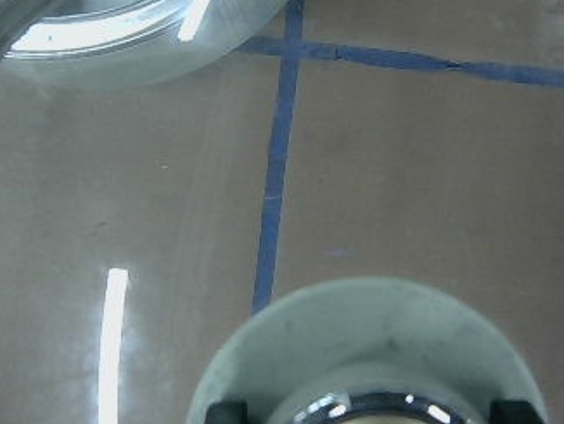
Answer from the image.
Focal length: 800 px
Depth-wise, of pixel (262, 101) and pixel (28, 59), the nearer is pixel (28, 59).
The vector from pixel (481, 45) to pixel (87, 173) has a length of 226 mm.
In this image, the depth of pixel (263, 269) is roughly 454 mm.
The actual distance between pixel (263, 269) and pixel (262, 101) is close to 94 mm.
